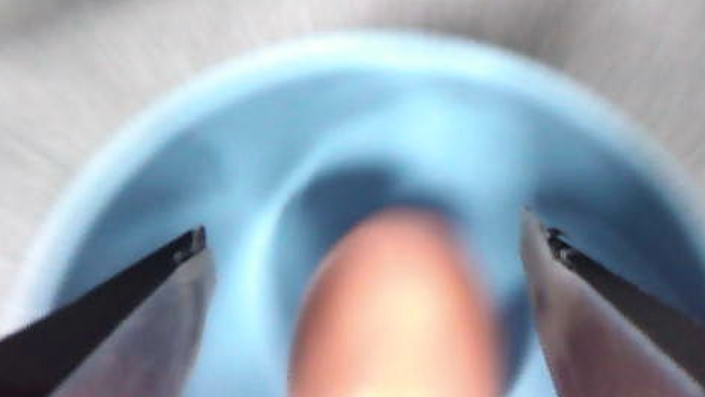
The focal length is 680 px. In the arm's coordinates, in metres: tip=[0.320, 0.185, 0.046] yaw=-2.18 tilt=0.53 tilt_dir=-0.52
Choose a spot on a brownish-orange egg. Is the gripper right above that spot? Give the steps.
Brownish-orange egg: at (399, 328)
Going straight down, the gripper lands at: (370, 244)
Error right in the image ≈ 0.006 m
Error up in the image ≈ -0.014 m
Image right, in the arm's axes = (cos(yaw), sin(yaw)) = (cos(-2.18), sin(-2.18)) = (-0.572, -0.820)
Image up, in the arm's axes = (-sin(yaw), cos(yaw)) = (0.820, -0.572)
Move = error right · image right + error up · image up = 0.006 · (-0.572, -0.820) + (-0.014) · (0.820, -0.572) = (-0.015, 0.003) m
Goal = tip + move = (0.320, 0.185) + (-0.015, 0.003) = (0.305, 0.188) m
Length of the move = √((-0.015)² + 0.003²) = 0.015 m
Lined up (within 0.02 m)? 0.015 < 0.02, so yes
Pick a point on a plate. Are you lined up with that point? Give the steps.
Plate: at (179, 190)
Going straight down, the gripper lands at: (370, 244)
Error right in the image ≈ -0.034 m
Error up in the image ≈ 0.010 m
Image right, in the arm's axes = (cos(yaw), sin(yaw)) = (cos(-2.18), sin(-2.18)) = (-0.572, -0.820)
Image up, in the arm's axes = (-sin(yaw), cos(yaw)) = (0.820, -0.572)
Move = error right · image right + error up · image up = -0.034 · (-0.572, -0.820) + 0.010 · (0.820, -0.572) = (0.028, 0.022) m
Goal = tip + move = (0.320, 0.185) + (0.028, 0.022) = (0.348, 0.207) m
Length of the move = √(0.028² + 0.022²) = 0.036 m
Lined up (within 0.02 m)? 0.036 ≥ 0.02, so no
